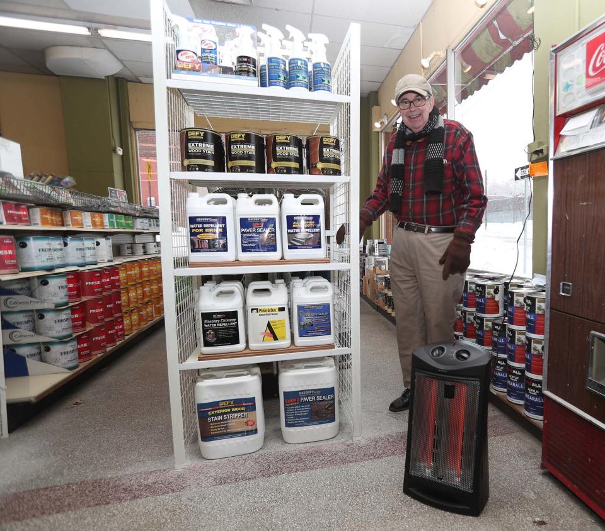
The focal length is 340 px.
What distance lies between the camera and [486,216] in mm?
3105

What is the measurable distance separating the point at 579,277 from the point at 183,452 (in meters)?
1.82

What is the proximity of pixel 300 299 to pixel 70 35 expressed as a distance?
495 cm

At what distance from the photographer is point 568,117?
1298 mm

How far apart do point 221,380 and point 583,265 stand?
5.12 feet

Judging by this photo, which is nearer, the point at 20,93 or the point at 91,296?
the point at 91,296

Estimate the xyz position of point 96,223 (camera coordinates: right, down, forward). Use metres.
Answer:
(-1.82, -0.37, 2.98)

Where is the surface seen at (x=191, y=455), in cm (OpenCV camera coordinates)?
(-55, 95, 168)

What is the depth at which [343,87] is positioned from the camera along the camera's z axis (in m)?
1.77

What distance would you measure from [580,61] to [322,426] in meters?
1.87

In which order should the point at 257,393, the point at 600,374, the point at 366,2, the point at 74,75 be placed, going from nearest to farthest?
the point at 600,374, the point at 257,393, the point at 366,2, the point at 74,75

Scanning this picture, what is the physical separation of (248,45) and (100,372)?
8.92ft

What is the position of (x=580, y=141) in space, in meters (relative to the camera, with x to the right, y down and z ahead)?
(0.99, -0.44, 1.20)

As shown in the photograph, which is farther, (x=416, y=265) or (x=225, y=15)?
(x=225, y=15)

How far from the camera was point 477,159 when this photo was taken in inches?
68.3

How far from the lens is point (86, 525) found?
1.29 metres

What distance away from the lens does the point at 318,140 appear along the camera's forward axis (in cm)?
165

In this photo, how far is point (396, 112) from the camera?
15.9ft

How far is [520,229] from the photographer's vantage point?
260 cm

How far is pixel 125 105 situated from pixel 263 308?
551 cm

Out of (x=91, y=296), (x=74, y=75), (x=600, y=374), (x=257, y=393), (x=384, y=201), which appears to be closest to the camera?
(x=600, y=374)

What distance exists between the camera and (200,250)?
1.56m
